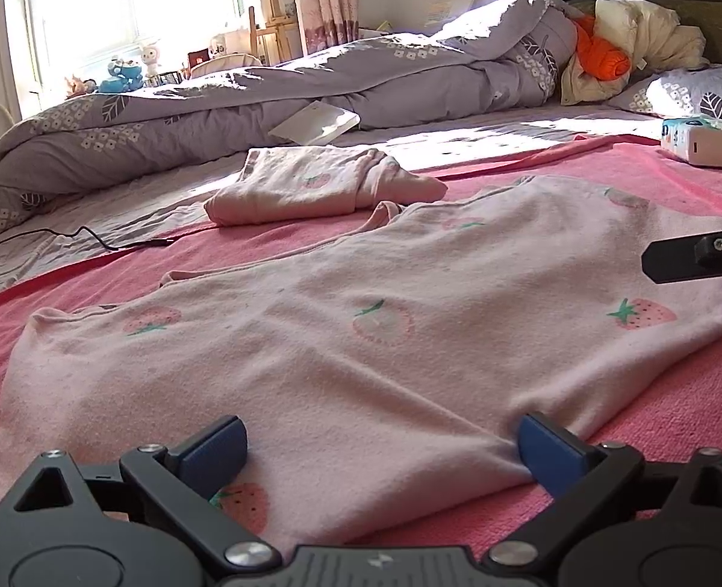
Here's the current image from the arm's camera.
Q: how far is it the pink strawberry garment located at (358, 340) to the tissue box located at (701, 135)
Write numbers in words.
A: Twenty-three inches.
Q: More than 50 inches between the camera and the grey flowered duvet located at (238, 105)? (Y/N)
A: N.
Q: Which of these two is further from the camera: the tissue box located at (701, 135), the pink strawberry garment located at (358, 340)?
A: The tissue box.
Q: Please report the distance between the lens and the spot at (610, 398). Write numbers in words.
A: Five inches.
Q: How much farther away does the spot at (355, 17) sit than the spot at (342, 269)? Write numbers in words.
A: Seventy-three inches.
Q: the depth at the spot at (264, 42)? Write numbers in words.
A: Eighty-six inches.
